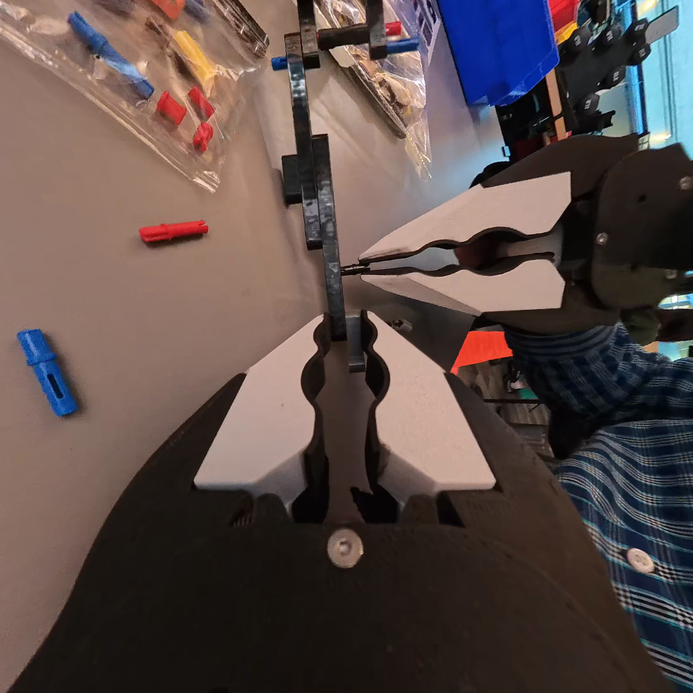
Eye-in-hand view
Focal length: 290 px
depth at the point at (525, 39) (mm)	352
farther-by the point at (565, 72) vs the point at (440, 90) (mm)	930
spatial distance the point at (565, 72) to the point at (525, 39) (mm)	1448
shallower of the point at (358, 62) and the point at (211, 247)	point at (211, 247)
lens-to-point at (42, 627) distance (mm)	74
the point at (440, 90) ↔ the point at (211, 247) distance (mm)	386
